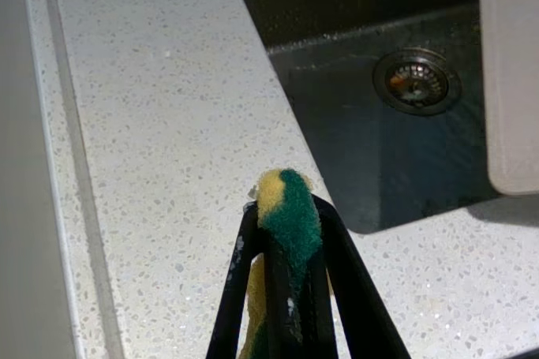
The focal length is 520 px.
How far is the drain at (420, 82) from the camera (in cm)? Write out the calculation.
Real size ≈ 11.9 cm
Edge pixels: (373, 82), (459, 82)
Apparent size = 459 - 373 = 86 px
Distance from the camera = focal length · real size / apparent size = 520 · 11.9 / 86 = 72.0 cm
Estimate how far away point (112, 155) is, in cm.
37.2
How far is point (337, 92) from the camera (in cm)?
68.6
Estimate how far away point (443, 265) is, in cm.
32.4
